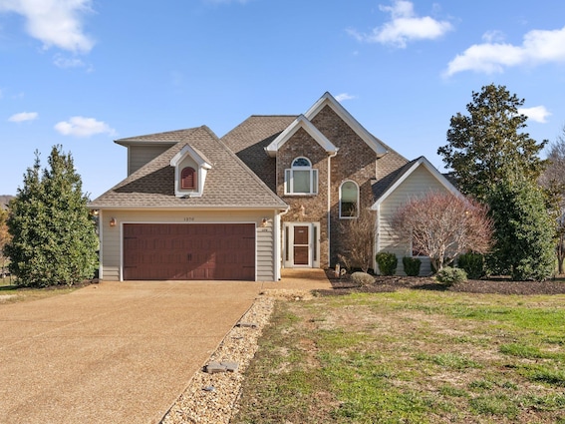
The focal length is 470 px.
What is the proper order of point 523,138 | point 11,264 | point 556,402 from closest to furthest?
point 556,402 < point 11,264 < point 523,138

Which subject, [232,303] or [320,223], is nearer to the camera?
[232,303]

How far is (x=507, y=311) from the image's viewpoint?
11.2m

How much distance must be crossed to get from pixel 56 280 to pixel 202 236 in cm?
527

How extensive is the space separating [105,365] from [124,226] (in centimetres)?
1182

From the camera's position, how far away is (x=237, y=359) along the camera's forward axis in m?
7.11

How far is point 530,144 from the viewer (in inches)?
949

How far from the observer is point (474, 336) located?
857 centimetres

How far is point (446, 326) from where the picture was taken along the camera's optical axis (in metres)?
9.52

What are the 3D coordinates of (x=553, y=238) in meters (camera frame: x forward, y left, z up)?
(21.48, -12.41, -1.23)

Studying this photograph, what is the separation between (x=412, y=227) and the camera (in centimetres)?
1794

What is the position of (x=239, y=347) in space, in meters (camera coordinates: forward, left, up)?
(7.78, 0.71, -2.23)

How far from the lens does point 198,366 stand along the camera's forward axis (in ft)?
22.2

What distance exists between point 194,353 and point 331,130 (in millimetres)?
17133

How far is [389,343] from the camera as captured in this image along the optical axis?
316 inches

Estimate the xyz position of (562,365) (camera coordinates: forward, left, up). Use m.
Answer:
(6.62, -3.95, -2.16)

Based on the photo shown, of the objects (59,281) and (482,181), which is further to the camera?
(482,181)

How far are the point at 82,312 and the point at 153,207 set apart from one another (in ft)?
21.7

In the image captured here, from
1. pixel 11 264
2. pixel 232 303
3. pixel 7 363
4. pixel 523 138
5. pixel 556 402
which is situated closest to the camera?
pixel 556 402

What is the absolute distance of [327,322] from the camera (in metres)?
9.97

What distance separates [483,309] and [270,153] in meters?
13.2

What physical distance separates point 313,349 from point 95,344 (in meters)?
3.79

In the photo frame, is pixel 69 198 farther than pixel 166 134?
No
